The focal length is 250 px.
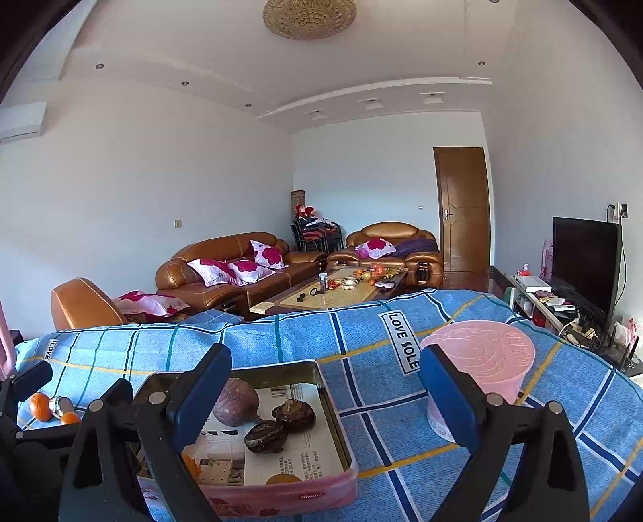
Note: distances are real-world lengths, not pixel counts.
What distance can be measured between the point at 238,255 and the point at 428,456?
294.2 centimetres

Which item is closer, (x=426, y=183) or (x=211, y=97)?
(x=211, y=97)

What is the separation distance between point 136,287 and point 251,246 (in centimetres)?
155.3

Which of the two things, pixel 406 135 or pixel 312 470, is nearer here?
pixel 312 470

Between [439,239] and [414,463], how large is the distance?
413.1 centimetres

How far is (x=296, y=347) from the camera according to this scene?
30.0cm

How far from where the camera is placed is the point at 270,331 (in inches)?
12.43

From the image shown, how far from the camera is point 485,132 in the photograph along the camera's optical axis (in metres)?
2.99

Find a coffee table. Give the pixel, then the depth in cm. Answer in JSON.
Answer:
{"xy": [340, 292], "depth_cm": 168.8}

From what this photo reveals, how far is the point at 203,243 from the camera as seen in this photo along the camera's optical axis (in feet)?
8.37

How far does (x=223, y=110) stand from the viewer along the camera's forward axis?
275.8 centimetres

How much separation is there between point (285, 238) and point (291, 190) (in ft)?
3.12

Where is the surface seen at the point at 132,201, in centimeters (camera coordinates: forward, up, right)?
(183.4, 75.3, -192.6)

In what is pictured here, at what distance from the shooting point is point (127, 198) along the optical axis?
1.78 m

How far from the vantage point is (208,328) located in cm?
33.3

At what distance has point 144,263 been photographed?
203.0 centimetres

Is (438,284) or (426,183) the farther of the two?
(426,183)

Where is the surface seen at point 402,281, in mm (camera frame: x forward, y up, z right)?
(1974, -40, 643)

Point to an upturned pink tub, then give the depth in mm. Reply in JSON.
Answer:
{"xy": [482, 361], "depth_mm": 154}
